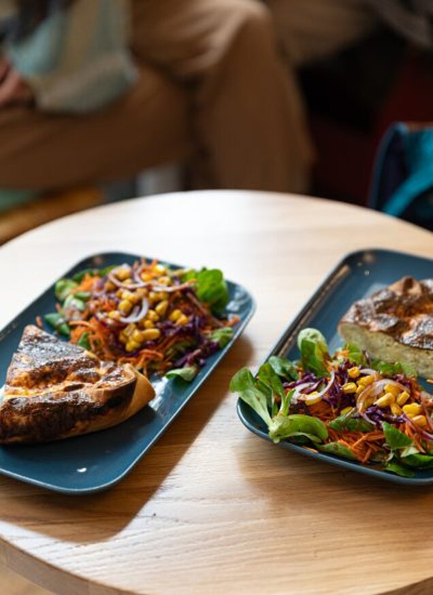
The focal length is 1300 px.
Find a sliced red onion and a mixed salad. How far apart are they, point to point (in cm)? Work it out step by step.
Sliced red onion: pixel (308, 385), depth ≈ 103.0 cm
Mixed salad: pixel (146, 316), depth ≈ 113.3 cm
Difference in the image plane ≈ 14.4 cm
Depth difference = 113.3 - 103.0 = 10.3 cm
Straight-line distance = sqrt(difference in the image plane^2 + depth difference^2) = sqrt(14.4^2 + 10.3^2) = 17.7 cm
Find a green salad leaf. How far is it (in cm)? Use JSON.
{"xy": [297, 428], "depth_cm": 99.2}
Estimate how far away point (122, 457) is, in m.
1.006
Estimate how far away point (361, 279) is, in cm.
125.5
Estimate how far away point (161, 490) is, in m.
0.993
